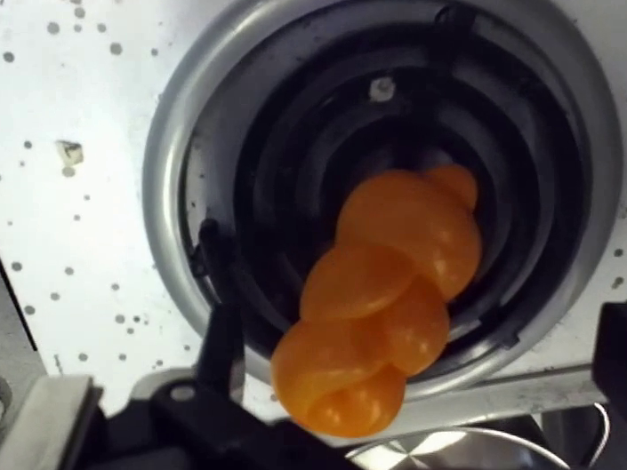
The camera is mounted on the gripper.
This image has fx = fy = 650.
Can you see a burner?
Yep.

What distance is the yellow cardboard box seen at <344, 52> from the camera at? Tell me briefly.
I can't find the yellow cardboard box in this picture.

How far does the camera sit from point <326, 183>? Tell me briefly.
The camera is separated from point <326, 183> by 17.9 cm.

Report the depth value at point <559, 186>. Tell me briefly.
Point <559, 186> has a depth from the camera of 17.8 cm.

